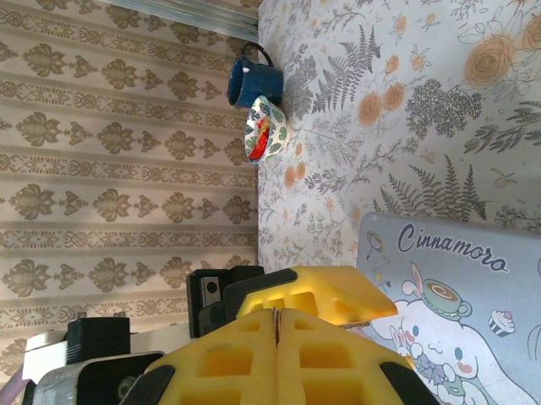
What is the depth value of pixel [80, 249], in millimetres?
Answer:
Approx. 640 mm
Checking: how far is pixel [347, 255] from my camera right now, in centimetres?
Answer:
Approx. 43.7 cm
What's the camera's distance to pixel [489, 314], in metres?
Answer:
Approx. 0.195 m
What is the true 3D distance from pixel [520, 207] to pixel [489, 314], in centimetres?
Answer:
Approx. 10.4 cm
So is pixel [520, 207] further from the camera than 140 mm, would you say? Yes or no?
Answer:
Yes
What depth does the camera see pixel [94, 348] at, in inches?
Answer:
Approx. 6.9 in
